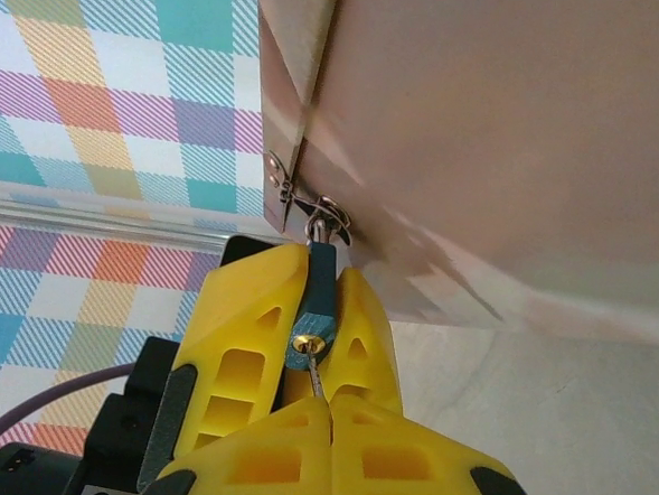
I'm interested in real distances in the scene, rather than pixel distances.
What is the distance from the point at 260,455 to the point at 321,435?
0.42 inches

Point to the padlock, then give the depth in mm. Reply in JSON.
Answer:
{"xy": [316, 302], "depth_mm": 103}

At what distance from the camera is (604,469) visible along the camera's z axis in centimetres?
20.3

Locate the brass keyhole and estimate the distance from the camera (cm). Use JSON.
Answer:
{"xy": [308, 344], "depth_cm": 10.7}

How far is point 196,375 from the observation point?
0.336 feet

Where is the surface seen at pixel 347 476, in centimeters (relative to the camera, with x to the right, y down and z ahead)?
(0.3, 3.2, 6.1)

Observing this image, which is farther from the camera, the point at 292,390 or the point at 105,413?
the point at 105,413

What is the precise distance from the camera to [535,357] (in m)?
0.267

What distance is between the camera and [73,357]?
2.475 feet

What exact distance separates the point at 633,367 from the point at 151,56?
59.5 cm

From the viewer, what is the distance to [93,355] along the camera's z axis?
0.762 metres

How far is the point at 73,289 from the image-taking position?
81.6cm

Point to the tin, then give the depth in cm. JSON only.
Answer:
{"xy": [508, 129], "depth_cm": 6.5}

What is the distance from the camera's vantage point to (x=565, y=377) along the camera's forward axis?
23.7 centimetres

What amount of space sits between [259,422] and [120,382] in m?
0.780

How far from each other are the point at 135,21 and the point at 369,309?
55.4 cm

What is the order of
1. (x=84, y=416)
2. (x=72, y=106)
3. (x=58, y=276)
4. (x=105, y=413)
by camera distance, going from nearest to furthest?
(x=105, y=413) < (x=72, y=106) < (x=84, y=416) < (x=58, y=276)

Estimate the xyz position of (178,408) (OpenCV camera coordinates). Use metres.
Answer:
(-0.036, 0.038, 0.103)

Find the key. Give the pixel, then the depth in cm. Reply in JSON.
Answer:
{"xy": [319, 382], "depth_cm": 10.4}

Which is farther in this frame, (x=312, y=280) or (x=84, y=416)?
(x=84, y=416)

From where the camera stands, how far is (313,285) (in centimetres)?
10.6
